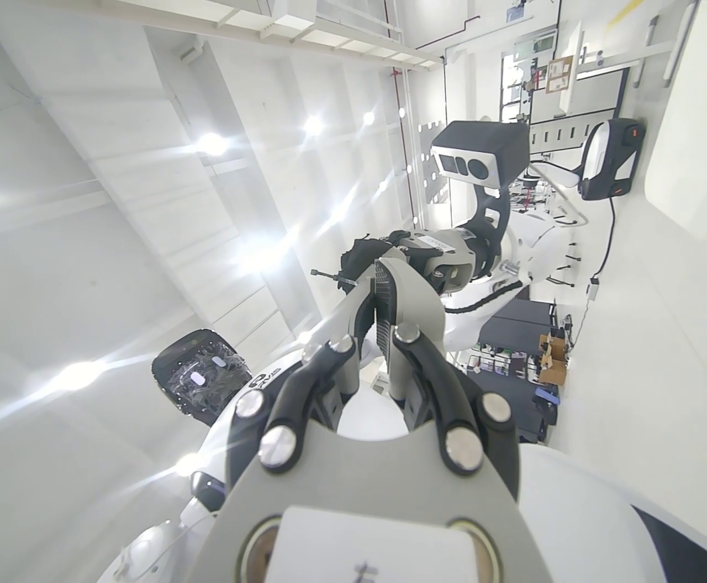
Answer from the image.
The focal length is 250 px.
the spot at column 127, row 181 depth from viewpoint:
307.8 centimeters
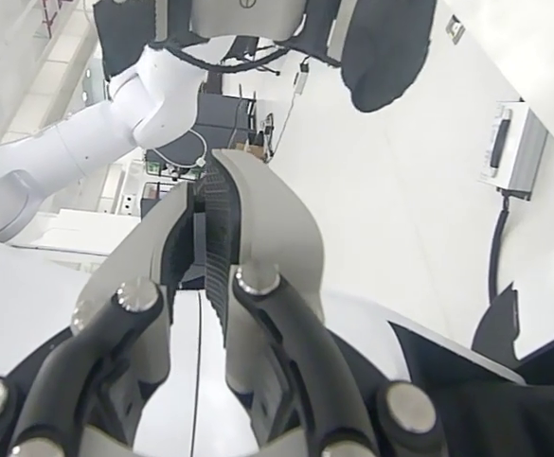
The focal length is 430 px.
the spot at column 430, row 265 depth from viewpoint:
177.3 centimeters
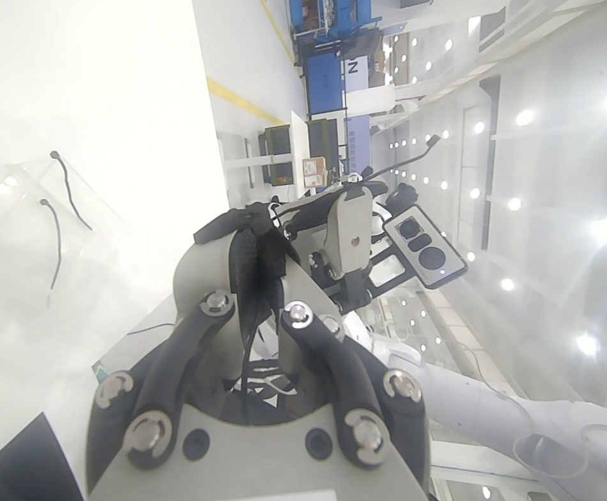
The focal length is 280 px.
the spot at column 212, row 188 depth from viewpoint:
54.8 centimeters
